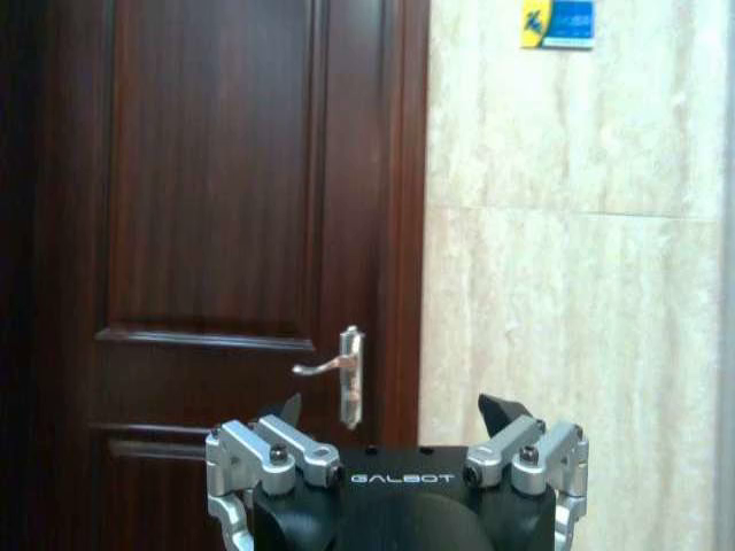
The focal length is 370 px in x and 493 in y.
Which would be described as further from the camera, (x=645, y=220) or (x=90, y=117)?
(x=90, y=117)

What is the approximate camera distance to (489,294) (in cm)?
63.0

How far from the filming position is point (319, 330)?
73.8 cm

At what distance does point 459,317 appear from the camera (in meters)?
0.631

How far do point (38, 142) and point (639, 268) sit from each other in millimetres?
1119

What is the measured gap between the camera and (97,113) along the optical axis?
0.740 meters

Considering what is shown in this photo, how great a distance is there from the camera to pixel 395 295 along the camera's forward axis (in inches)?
24.59

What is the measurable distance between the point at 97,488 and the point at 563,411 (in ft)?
2.914

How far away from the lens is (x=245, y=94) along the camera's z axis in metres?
0.743

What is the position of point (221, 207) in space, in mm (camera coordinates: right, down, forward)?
(-300, -109, 741)

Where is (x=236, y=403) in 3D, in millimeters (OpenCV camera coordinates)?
(-269, 183, 737)

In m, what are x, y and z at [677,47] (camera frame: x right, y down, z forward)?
(0.508, -0.290, 0.623)

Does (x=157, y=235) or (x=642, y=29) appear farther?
(x=157, y=235)

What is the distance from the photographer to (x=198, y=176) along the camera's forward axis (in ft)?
2.432

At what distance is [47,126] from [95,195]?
137 mm

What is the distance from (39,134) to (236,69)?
394 millimetres

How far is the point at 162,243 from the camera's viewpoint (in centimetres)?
74.0

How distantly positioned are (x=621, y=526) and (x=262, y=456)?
2.329ft

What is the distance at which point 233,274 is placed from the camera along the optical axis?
74.0cm

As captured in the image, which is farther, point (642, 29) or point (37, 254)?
point (37, 254)

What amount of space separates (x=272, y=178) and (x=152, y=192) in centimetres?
24.1
